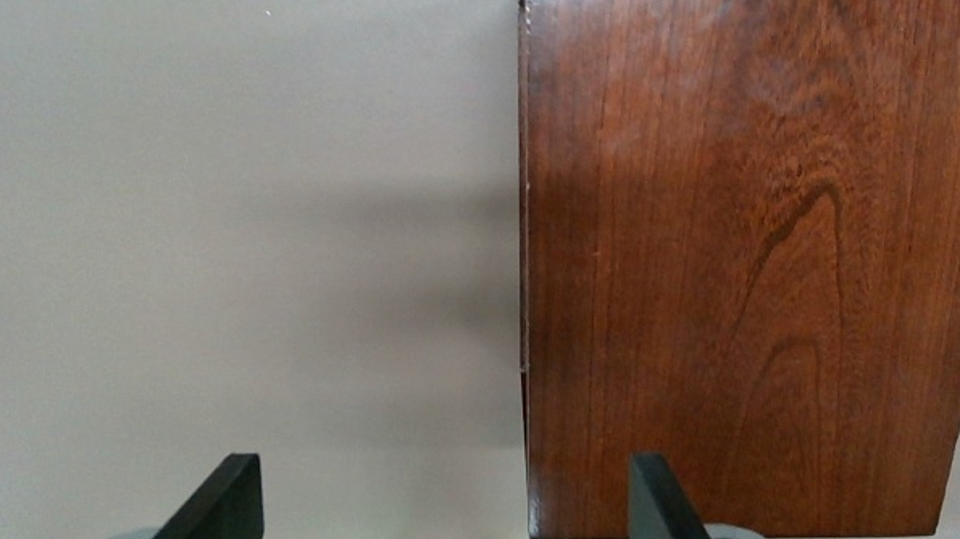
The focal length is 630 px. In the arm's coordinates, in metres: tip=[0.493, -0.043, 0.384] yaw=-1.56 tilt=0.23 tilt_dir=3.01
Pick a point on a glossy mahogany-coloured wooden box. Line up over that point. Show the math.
Glossy mahogany-coloured wooden box: pixel (759, 134)
Where the gripper would land: (486, 162)
Error right in the image ~ 0.147 m
Error up in the image ~ 0.054 m
Image right, in the arm's axes = (cos(yaw), sin(yaw)) = (cos(-1.56), sin(-1.56)) = (0.011, -1.000)
Image up, in the arm's axes = (-sin(yaw), cos(yaw)) = (1.000, 0.011)
Move = error right * image right + error up * image up = 0.147 * (0.011, -1.000) + 0.054 * (1.000, 0.011) = (0.056, -0.146) m
Target = tip + move = (0.493, -0.043) + (0.056, -0.146) = (0.549, -0.189) m
Distance to move = sqrt(0.056**2 + (-0.146)**2) = 0.156 m
Lined up before the move (within 0.02 m)? 0.156 >= 0.02, so no
